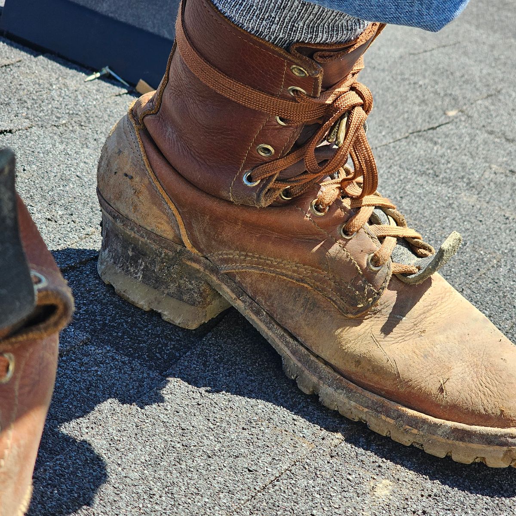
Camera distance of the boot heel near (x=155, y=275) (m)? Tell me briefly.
Depth: 0.540 m.
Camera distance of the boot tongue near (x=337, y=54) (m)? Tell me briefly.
About 0.467 m from the camera.
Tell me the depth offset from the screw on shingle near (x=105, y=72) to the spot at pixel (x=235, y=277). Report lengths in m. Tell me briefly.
Around -0.280 m, I think.
